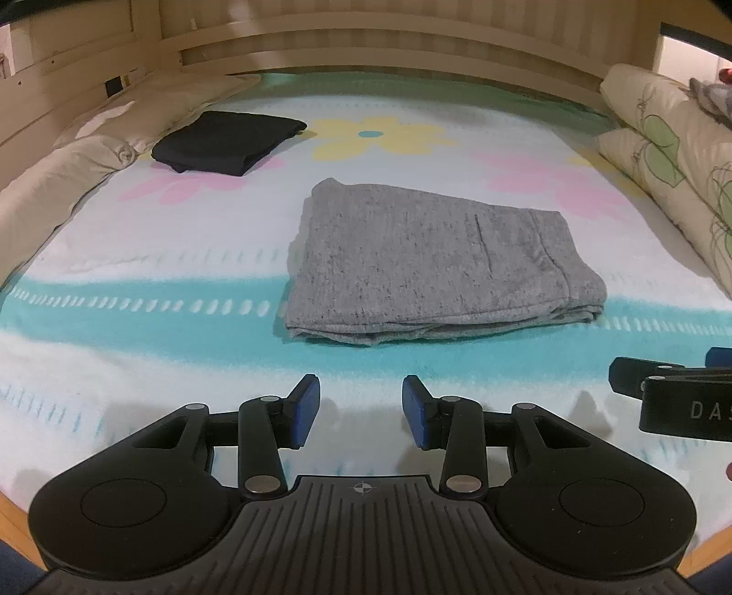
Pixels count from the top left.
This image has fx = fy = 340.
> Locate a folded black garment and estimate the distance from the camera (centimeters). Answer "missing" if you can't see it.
(227, 142), 51.8cm
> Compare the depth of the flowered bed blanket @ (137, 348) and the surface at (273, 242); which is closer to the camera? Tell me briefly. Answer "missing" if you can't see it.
Going with the flowered bed blanket @ (137, 348).
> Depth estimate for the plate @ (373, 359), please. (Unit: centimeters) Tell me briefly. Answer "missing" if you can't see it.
missing
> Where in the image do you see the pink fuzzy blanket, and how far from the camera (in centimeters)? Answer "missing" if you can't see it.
missing
